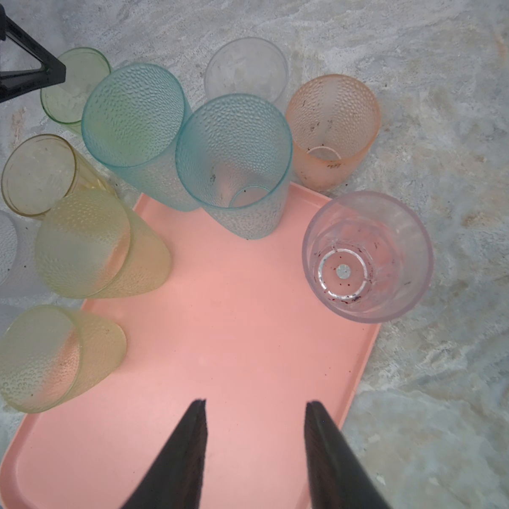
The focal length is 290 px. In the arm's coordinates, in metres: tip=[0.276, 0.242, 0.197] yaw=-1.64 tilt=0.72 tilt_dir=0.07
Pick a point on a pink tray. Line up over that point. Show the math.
Pink tray: at (236, 338)
Going straight down, the gripper lands at: (277, 359)
Gap right in the picture ≈ -0.038 m
Gap up in the picture ≈ 0.019 m
Picture right, in the arm's axes = (cos(yaw), sin(yaw)) = (cos(-1.64), sin(-1.64)) = (-0.069, -0.998)
Picture up, in the arm's axes = (-sin(yaw), cos(yaw)) = (0.998, -0.069)
Move = gap right * picture right + gap up * picture up = -0.038 * (-0.069, -0.998) + 0.019 * (0.998, -0.069) = (0.022, 0.037) m
Goal = tip + move = (0.276, 0.242) + (0.022, 0.037) = (0.298, 0.279) m
Distance to move = sqrt(0.022^2 + 0.037^2) = 0.043 m
Lined up to begin with (within 0.02 m)? 0.043 >= 0.02, so no
